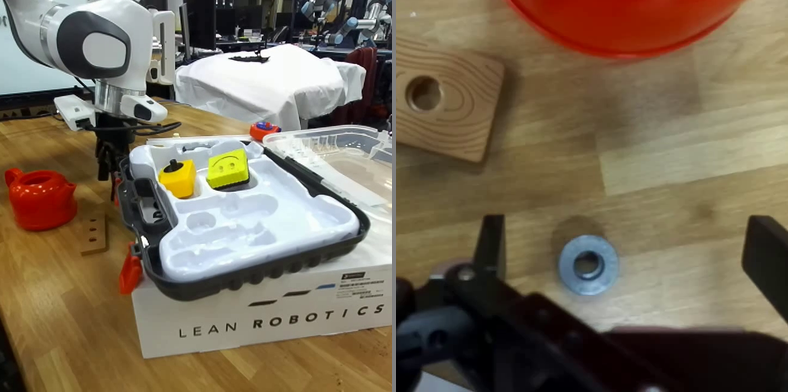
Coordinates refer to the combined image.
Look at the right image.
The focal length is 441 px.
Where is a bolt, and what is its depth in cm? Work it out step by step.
Pixel: (588, 288)
Edges: (557, 265), (618, 265)
Apparent size = 618 - 557 = 61 px
Actual size ≈ 2.3 cm
Distance from the camera = focal length · actual size / apparent size = 441 · 2.3 / 61 = 16.6 cm
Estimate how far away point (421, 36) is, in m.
0.169
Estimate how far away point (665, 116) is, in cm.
17.5
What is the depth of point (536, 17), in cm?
15.1
